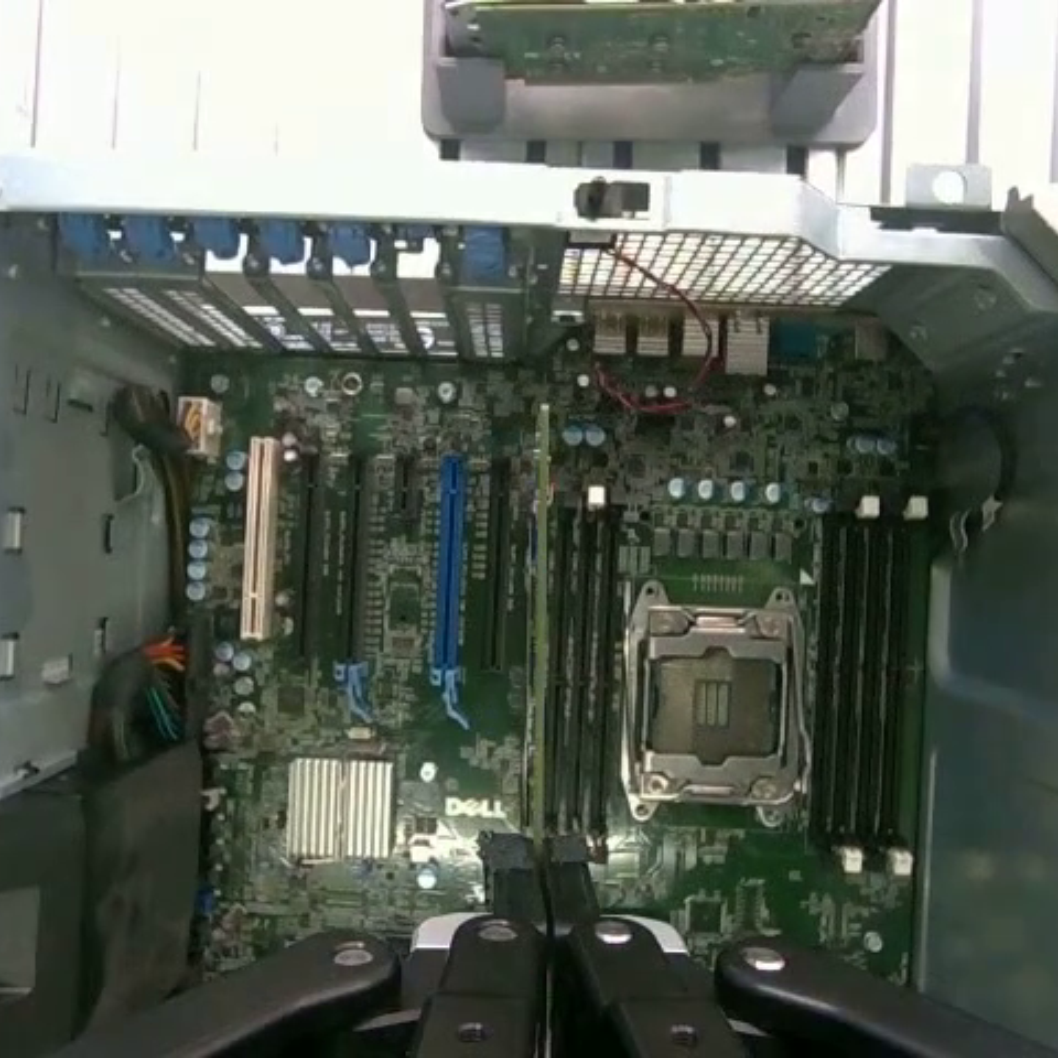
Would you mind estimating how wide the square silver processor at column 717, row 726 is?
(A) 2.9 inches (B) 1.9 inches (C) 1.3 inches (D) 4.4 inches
A
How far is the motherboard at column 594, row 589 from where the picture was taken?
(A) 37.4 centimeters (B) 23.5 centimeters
A
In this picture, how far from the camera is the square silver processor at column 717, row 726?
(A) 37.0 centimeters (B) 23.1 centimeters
A
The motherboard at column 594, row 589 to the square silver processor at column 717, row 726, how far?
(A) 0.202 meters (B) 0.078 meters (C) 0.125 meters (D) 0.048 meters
B
